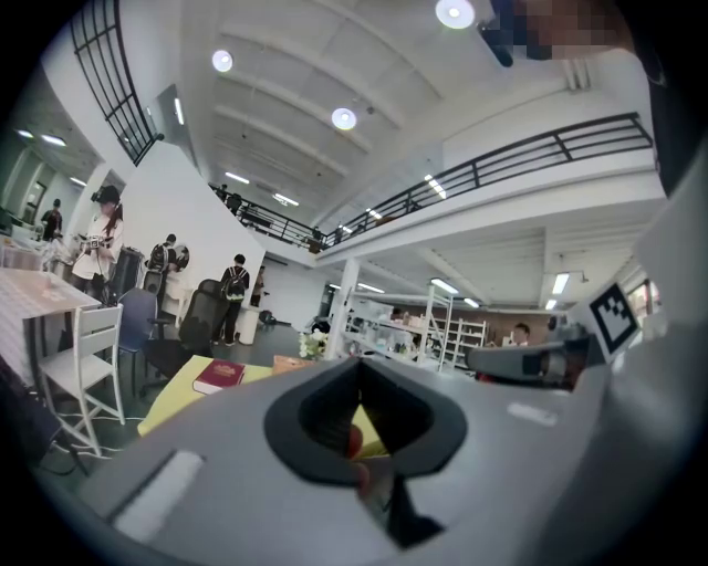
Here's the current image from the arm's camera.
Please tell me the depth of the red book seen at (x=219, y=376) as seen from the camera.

57 centimetres

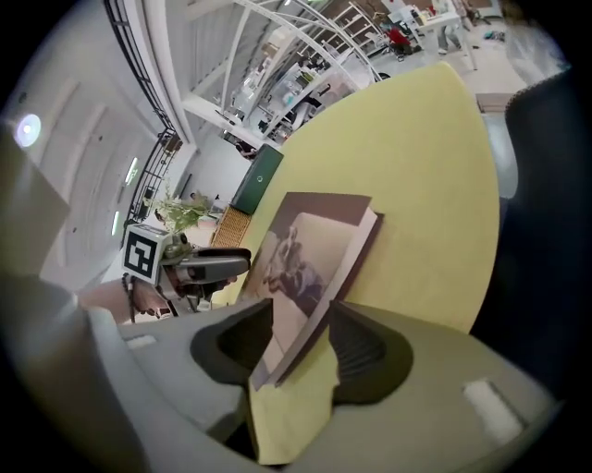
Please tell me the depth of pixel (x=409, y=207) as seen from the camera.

10 centimetres

